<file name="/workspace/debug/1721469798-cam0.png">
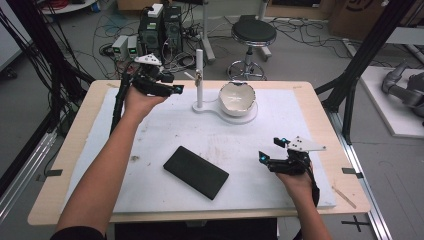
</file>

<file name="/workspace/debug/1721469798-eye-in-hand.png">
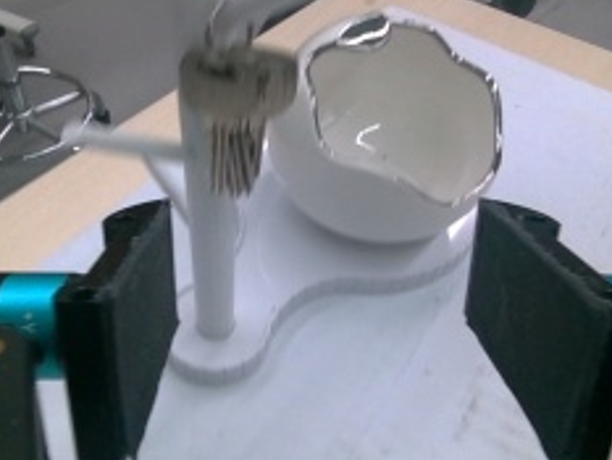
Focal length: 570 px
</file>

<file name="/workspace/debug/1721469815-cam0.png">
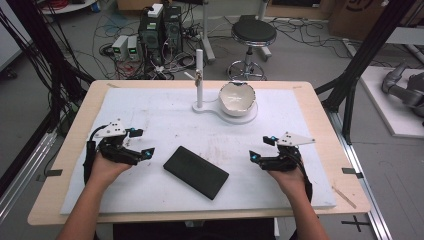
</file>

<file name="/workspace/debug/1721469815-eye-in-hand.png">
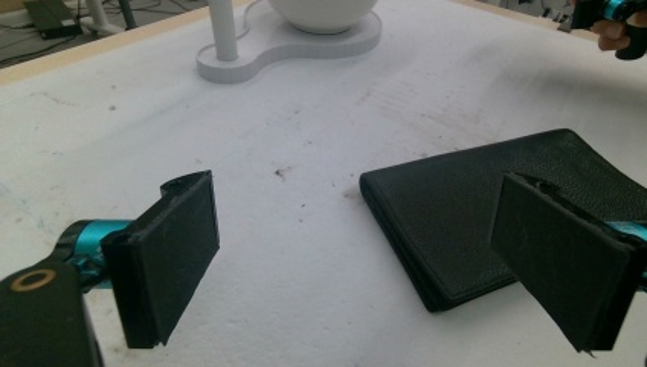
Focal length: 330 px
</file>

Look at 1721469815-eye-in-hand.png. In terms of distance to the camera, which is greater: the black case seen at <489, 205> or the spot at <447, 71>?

Measured from the camera, the farther of the black case seen at <489, 205> and the spot at <447, 71> is the spot at <447, 71>.

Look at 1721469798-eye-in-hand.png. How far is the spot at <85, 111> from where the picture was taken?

The depth at the spot at <85, 111> is 131.0 centimeters.

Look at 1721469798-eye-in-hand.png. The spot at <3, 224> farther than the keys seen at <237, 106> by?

The spot at <3, 224> is farther from the camera than the keys seen at <237, 106> by 19.0 centimeters.

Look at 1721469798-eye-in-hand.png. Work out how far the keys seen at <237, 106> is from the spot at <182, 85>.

Going straight from the keys seen at <237, 106> to the spot at <182, 85> covers 1.9 centimeters.

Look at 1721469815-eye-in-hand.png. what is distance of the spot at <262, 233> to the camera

The distance from the camera to the spot at <262, 233> comes out to 19.7 centimeters.

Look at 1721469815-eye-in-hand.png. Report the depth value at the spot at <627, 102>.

From where the picture was taken, the spot at <627, 102> is about 35.0 centimeters away.

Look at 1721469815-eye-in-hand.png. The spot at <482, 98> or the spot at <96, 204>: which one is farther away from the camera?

Of the spot at <482, 98> and the spot at <96, 204>, the more remote from the camera is the spot at <482, 98>.

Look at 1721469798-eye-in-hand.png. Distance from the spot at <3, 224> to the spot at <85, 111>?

The segment joining the spot at <85, 111> and the spot at <3, 224> has a length of 103.7 centimeters.

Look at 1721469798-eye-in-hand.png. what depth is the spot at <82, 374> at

The range from the camera to the spot at <82, 374> is 7.4 centimeters.

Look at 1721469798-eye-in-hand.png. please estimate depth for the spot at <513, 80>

Relative to the camera, the spot at <513, 80> sits at a depth of 51.4 centimeters.

